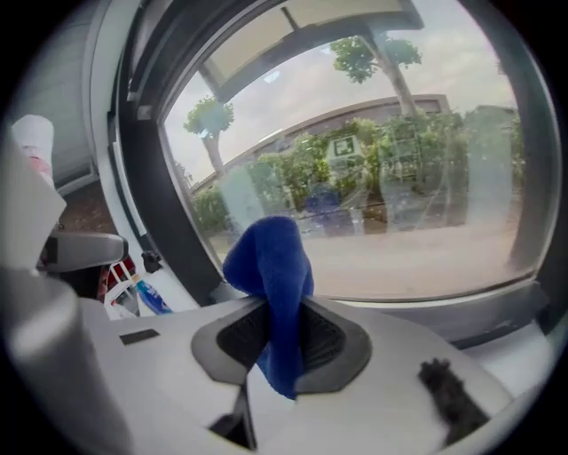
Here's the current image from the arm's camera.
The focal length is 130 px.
Where in the image can you see a blue cloth?
Answer: x=271, y=267
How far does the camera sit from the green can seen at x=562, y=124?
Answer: This image doesn't seem to have a green can in it.
